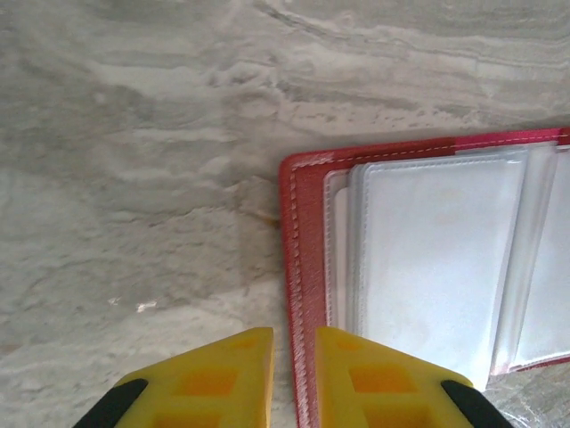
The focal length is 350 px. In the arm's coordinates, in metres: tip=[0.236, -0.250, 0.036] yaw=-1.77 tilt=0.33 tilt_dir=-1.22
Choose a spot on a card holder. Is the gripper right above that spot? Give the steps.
Card holder: at (427, 267)
Spot straight below the gripper: (274, 301)
Gap right in the picture ≈ 0.049 m
Gap up in the picture ≈ 0.012 m
Picture right, in the arm's axes = (cos(yaw), sin(yaw)) = (cos(-1.77), sin(-1.77)) = (-0.198, -0.980)
Picture up, in the arm's axes = (-sin(yaw), cos(yaw)) = (0.980, -0.198)
Move = gap right × picture right + gap up × picture up = 0.049 × (-0.198, -0.980) + 0.012 × (0.980, -0.198) = (0.002, -0.050) m
New position = tip + move = (0.236, -0.250) + (0.002, -0.050) = (0.238, -0.300) m
Distance to move = √(0.002² + (-0.050)²) = 0.050 m
Lined up (within 0.02 m)? 0.050 ≥ 0.02, so no
